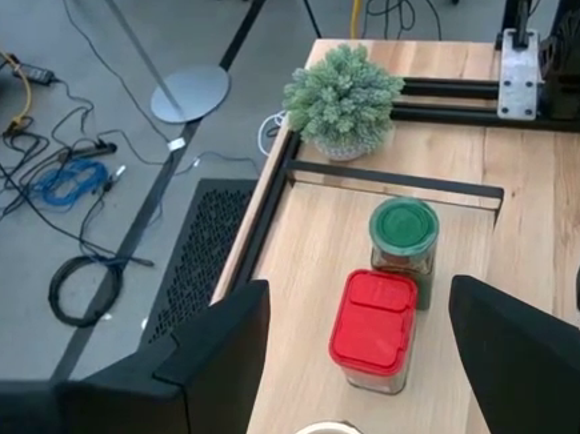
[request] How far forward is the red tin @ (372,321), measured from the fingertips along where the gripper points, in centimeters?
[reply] 14.0 cm from the fingertips.
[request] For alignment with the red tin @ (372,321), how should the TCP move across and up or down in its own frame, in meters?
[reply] The alignment correction needed for the red tin @ (372,321) in the gripper's own frame is 0.019 m right and 0.098 m down.
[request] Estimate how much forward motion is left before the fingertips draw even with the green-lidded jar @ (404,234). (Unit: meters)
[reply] About 0.159 m.
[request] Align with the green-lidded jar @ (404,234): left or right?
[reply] From what I can see, right.
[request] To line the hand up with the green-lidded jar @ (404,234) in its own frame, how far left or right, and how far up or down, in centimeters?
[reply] Move the gripper 3.9 cm right and 4.6 cm down.
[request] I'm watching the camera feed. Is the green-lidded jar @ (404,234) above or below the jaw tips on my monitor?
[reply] In the shot, the green-lidded jar @ (404,234) is above the jaw tips.
